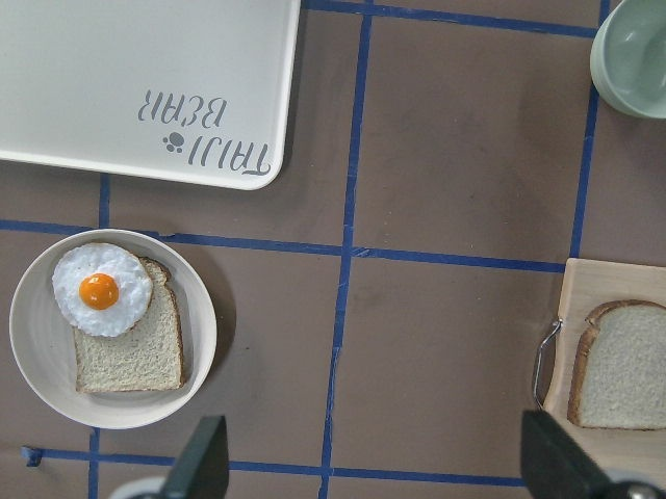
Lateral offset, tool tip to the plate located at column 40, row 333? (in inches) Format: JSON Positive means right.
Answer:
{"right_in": -12.1}
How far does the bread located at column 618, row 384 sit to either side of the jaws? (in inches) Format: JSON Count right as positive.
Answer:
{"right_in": 10.9}
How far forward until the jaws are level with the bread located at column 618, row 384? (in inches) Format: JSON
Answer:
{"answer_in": 12.6}
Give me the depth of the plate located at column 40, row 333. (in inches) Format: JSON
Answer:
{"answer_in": 18.9}
